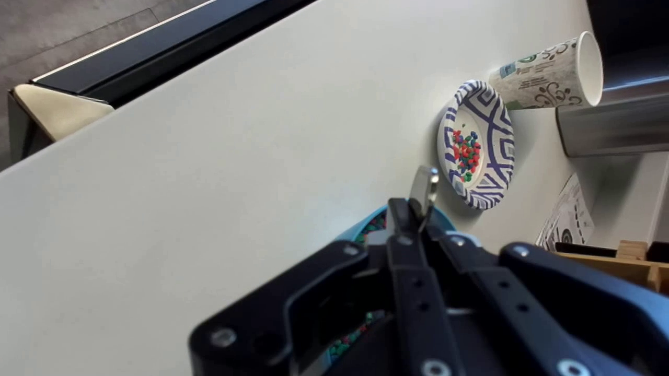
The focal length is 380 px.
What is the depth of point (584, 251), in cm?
58.6
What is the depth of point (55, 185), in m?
0.210
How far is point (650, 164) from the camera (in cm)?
82.5
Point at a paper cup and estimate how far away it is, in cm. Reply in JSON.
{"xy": [554, 79], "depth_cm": 45.1}
